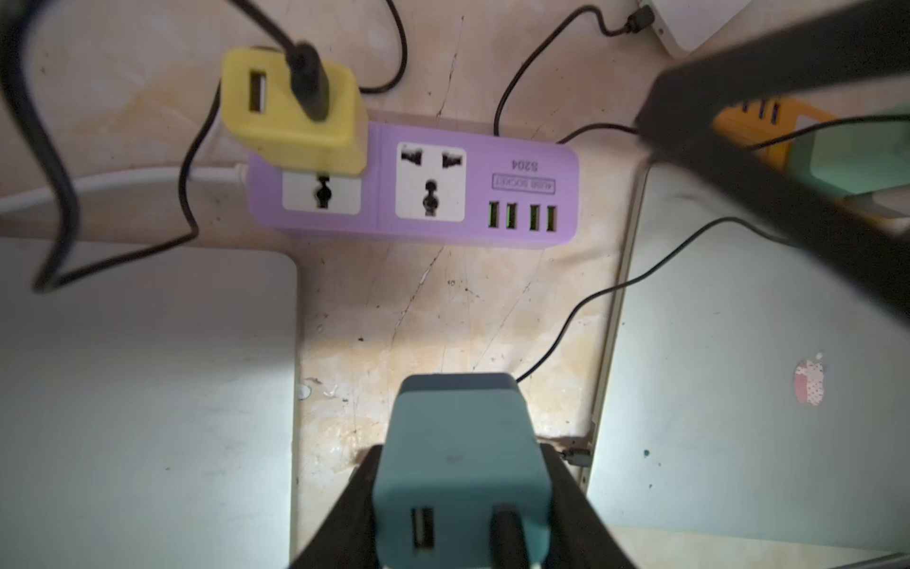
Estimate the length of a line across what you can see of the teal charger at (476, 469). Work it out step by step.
Physical size ≈ 4.2 cm
Edges: (376, 472), (546, 468)
Size in the image = √((546 − 376)² + (472 − 468)²) = 170 px
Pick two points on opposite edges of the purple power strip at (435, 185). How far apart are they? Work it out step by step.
Physical size ≈ 15.7 cm
Edges: (248, 172), (578, 195)
Size in the image = √((578 − 248)² + (195 − 172)²) = 331 px
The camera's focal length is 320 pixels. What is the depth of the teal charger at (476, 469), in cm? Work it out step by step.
Depth = focal length × physical size / size in the image = 320 × 4.2 / 170 = 7.9 cm
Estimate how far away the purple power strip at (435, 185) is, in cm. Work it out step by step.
Depth = focal length × physical size / size in the image = 320 × 15.7 / 331 = 15.2 cm
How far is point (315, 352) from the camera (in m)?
0.17
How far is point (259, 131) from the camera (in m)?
0.10
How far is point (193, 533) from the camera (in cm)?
15.6
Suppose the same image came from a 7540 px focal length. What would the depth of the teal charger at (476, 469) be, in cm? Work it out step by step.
Depth = focal length × physical size / size in the image = 7540 × 4.2 / 170 = 186.3 cm
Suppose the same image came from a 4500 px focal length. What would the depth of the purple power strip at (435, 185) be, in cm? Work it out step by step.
Depth = focal length × physical size / size in the image = 4500 × 15.7 / 331 = 213.4 cm
